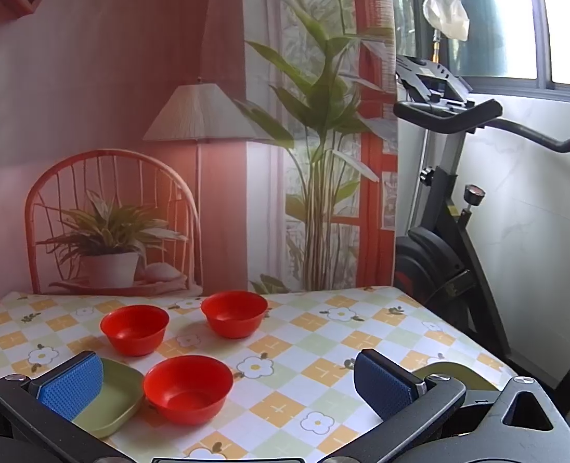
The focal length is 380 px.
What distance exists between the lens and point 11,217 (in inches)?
28.66

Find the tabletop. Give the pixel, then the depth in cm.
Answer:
(298, 341), 65.1 cm

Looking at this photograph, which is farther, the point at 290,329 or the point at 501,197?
the point at 501,197

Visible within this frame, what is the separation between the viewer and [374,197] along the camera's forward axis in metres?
0.971

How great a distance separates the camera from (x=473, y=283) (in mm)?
871

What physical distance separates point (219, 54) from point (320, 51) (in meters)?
0.237

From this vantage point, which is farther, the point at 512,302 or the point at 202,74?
the point at 512,302

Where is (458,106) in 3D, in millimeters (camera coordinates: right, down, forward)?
(459, -328, 908)

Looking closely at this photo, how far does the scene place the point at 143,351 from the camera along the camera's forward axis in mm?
579

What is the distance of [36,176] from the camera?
71.9 centimetres

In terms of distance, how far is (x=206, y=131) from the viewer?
81.8 centimetres

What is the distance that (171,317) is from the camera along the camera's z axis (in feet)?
2.359

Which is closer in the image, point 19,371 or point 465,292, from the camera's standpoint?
point 19,371

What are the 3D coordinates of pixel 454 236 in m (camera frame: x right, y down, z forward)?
(0.440, 0.007, 0.938)

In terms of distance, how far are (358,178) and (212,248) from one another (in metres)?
0.396

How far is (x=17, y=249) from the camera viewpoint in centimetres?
76.0

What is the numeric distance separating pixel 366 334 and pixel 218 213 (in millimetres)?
432

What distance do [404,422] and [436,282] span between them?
3.255ft
